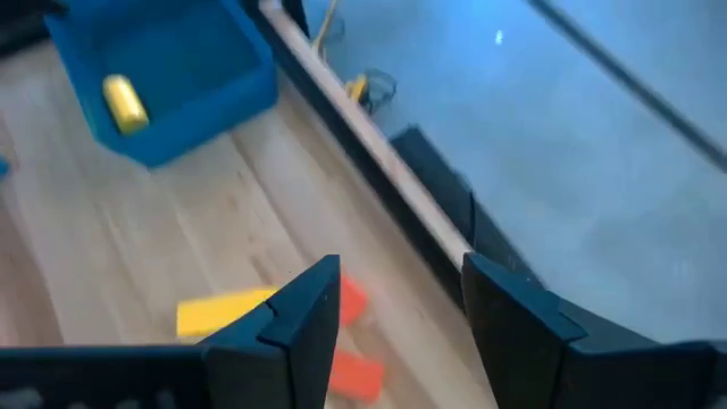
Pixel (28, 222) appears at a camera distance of 15.0 inches.
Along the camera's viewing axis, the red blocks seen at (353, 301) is 12.6 inches out.
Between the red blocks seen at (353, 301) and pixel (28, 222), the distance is 13.9 inches.
